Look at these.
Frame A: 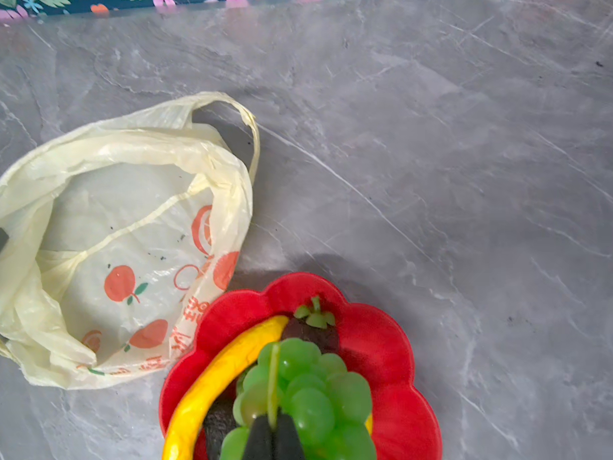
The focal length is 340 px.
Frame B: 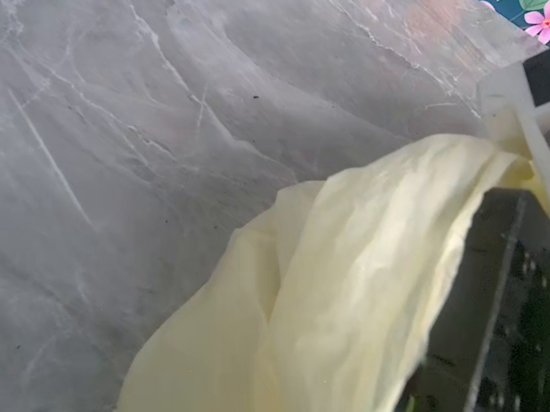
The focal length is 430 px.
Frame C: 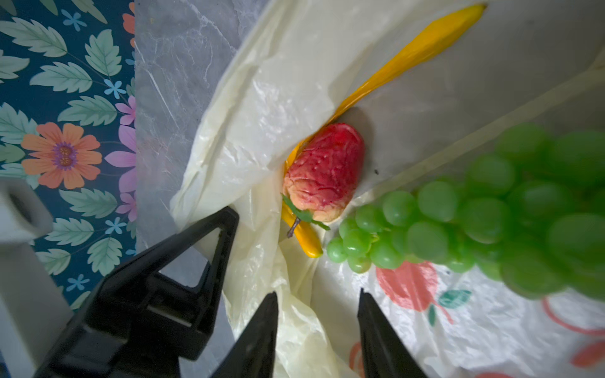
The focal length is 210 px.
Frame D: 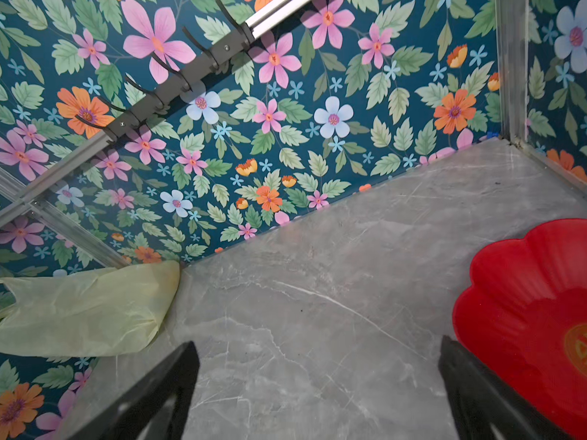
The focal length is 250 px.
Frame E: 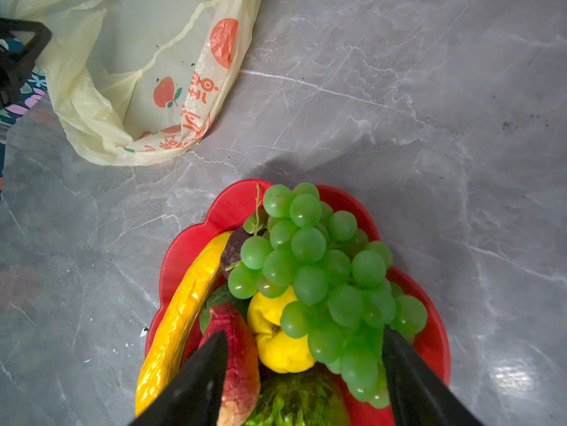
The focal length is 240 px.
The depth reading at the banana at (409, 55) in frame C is 0.126m.
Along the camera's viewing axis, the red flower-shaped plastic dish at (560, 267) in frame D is 0.268m out.
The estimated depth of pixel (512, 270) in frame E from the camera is 0.156m.
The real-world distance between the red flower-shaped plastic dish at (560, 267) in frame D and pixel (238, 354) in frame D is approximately 0.501m.
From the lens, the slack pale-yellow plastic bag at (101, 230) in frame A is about 0.426m away.
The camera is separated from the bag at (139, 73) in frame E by 0.406m.
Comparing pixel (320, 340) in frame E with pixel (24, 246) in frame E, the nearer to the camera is pixel (320, 340) in frame E.
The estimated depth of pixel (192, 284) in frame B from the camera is 0.192m.
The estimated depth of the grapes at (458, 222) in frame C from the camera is 0.095m.
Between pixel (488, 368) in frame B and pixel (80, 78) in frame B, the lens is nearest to pixel (488, 368) in frame B.
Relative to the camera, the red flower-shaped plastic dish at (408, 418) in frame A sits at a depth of 0.314m.
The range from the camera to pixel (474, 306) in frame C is 0.131m.
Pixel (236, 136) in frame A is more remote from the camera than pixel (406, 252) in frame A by 0.061m.
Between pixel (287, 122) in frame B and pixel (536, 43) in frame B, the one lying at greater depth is pixel (536, 43) in frame B.
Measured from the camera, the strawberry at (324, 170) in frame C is 0.138m away.
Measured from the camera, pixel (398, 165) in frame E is 0.199m away.
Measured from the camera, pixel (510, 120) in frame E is 0.165m away.
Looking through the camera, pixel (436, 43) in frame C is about 0.122m away.
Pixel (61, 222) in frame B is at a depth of 0.183m.
